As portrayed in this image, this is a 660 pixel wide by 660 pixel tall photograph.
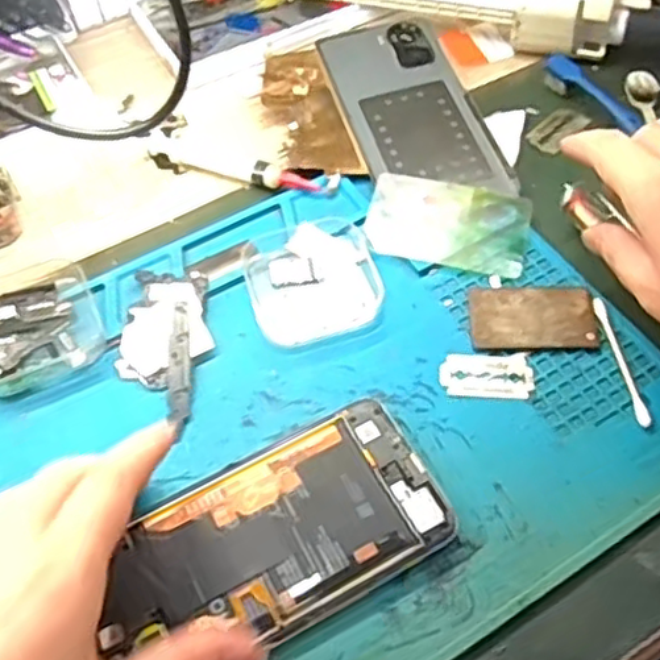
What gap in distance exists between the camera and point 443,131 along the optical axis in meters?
0.48

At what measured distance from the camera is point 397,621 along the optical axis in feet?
1.09

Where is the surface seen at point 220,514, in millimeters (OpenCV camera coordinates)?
(-45, 76, 354)

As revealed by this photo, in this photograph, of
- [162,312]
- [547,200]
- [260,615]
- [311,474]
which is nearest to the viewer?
[260,615]

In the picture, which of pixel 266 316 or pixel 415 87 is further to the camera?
pixel 415 87

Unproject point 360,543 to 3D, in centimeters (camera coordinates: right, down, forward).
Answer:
(1.3, 8.6, 34.3)

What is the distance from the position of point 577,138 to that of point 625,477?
160 millimetres

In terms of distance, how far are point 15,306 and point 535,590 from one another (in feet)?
0.92

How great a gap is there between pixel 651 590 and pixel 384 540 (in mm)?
109

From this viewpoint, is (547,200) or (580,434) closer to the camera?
(580,434)

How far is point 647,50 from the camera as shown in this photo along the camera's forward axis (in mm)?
507

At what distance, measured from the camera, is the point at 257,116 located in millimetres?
500

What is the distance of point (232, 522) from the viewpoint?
0.35m

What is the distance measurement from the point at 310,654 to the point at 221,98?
1.097ft

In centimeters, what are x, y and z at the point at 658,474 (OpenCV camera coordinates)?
(14.2, 6.2, 36.0)

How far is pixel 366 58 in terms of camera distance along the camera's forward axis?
1.698 feet

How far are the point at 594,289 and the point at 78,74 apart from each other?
356 mm

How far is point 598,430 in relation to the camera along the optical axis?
37.5 centimetres

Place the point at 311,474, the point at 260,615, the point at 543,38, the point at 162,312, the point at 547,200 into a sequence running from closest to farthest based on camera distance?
1. the point at 260,615
2. the point at 311,474
3. the point at 162,312
4. the point at 547,200
5. the point at 543,38

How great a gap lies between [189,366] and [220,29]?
0.898 ft

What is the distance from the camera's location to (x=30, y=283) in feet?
1.42

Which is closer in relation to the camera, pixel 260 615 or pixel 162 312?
pixel 260 615

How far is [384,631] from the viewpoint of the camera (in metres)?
0.33
